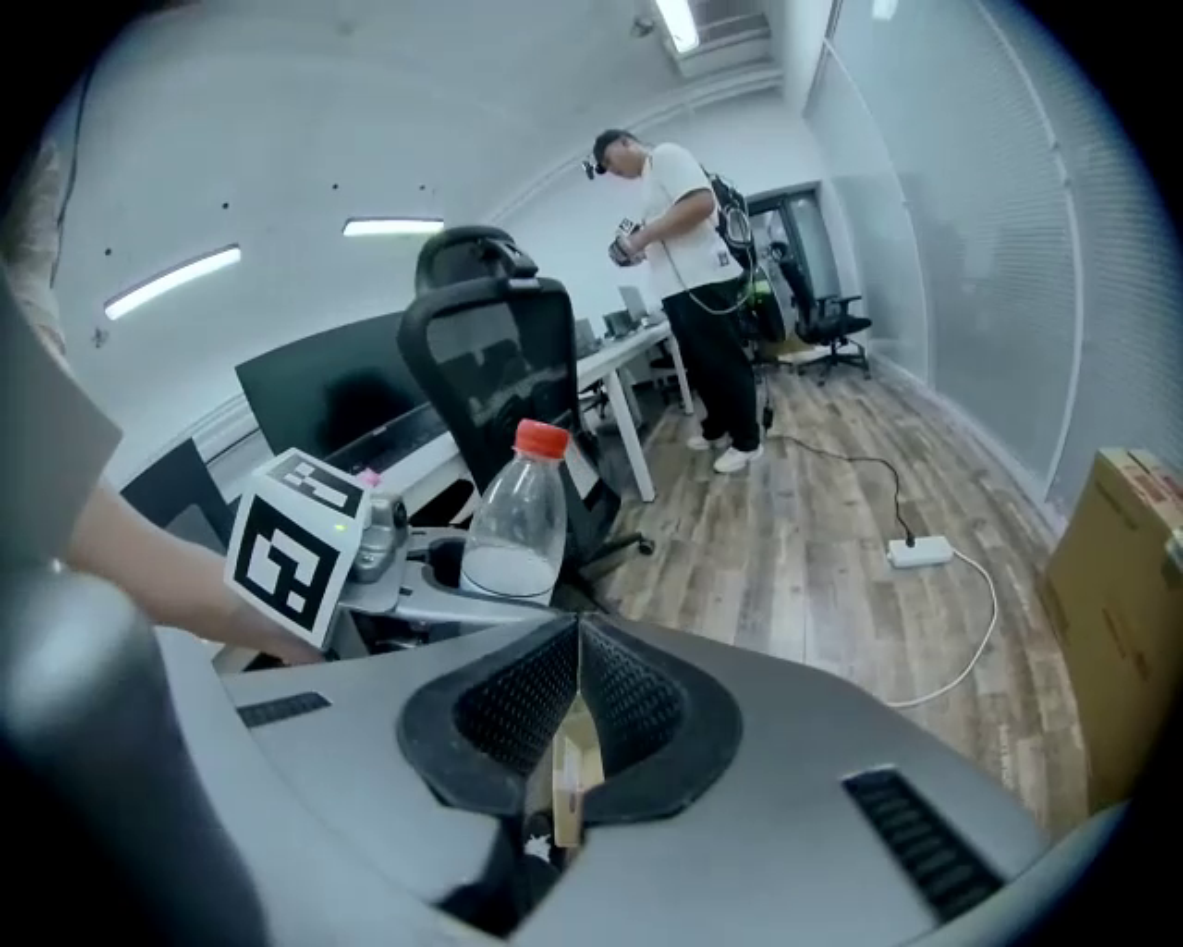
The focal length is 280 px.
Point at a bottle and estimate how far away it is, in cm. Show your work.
Location: (514, 518)
Opposite edges: (480, 497), (565, 523)
Span in the image = sqrt((565 - 480)^2 + (523 - 497)^2) = 89 px
Physical span ≈ 5.0 cm
Depth = focal length * physical span / span in the image = 280 * 5.0 / 89 = 15.7 cm
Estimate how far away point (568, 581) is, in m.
0.998
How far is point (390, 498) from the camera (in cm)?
15.7
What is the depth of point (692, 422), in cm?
216.1
